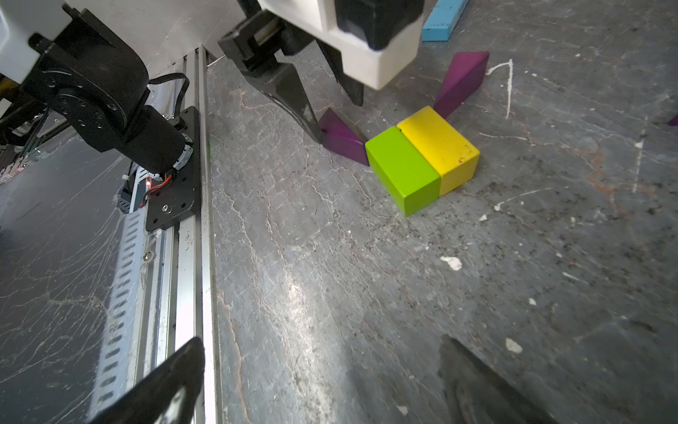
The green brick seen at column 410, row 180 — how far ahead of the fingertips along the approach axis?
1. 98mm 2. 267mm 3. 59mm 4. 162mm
1
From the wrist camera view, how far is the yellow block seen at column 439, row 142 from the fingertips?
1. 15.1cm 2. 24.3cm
1
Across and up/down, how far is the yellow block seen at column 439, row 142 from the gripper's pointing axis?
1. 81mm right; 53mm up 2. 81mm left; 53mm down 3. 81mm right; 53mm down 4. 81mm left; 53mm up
1
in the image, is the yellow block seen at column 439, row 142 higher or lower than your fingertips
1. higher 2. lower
1
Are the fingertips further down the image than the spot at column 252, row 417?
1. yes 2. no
2
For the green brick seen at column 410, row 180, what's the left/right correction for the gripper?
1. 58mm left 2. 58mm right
2
